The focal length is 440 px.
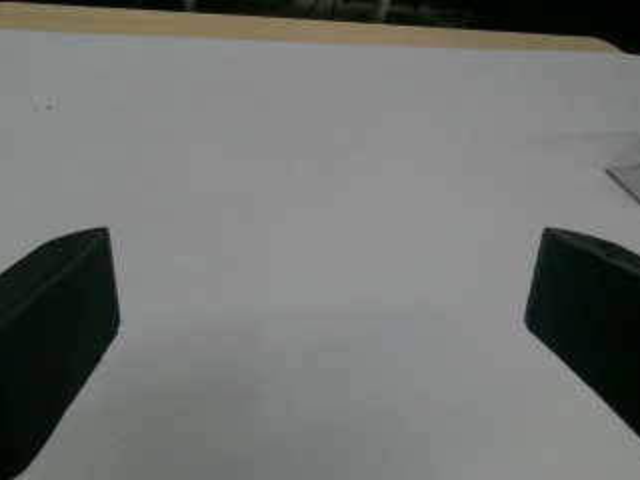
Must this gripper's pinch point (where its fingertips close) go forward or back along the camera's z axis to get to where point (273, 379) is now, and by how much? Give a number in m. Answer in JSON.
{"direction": "forward", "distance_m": 0.077}

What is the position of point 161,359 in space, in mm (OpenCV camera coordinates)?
(-68, 51, 182)

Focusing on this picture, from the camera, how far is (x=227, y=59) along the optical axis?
14.03 inches

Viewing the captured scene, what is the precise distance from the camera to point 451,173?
32.1 cm

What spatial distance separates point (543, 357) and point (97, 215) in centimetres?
24.5

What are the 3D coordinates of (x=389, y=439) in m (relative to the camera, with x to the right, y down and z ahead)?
(0.029, 0.084, 0.184)

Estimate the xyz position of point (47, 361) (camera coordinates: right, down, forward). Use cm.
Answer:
(-4.2, 1.9, 6.4)

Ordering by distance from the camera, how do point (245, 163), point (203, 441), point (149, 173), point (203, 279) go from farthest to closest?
point (245, 163), point (149, 173), point (203, 279), point (203, 441)

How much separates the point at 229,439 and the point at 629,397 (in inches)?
5.38

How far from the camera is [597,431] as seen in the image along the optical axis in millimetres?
210

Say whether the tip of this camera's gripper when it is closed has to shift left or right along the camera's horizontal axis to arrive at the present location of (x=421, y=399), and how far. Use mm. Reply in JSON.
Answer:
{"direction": "right", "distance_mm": 42}

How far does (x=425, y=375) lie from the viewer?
0.684 ft

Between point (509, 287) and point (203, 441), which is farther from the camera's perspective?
point (509, 287)

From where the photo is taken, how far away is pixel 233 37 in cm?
42.1

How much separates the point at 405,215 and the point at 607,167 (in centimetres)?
20.8

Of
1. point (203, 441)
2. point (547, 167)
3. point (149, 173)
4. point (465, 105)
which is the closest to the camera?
point (203, 441)

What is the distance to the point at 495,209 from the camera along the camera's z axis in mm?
305

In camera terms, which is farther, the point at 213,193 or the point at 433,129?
the point at 433,129

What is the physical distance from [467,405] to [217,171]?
18.8 centimetres

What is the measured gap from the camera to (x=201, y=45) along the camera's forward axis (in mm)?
364

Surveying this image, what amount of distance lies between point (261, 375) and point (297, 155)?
159 millimetres

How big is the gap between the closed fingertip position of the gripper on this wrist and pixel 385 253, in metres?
0.146

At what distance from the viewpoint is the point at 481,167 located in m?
0.335

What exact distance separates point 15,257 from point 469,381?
8.84 inches

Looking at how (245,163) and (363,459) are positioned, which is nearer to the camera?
(363,459)

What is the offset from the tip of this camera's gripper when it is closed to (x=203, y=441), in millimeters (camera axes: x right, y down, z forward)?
(-49, 76, 54)

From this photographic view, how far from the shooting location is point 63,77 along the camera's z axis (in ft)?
0.962
